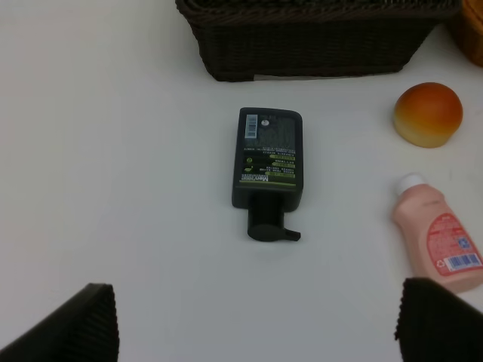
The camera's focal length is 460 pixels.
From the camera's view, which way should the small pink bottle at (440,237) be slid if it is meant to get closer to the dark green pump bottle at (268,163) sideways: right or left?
Left
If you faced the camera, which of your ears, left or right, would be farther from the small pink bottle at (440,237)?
Right
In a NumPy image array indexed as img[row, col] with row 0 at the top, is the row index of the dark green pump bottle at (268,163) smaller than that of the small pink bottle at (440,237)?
Yes
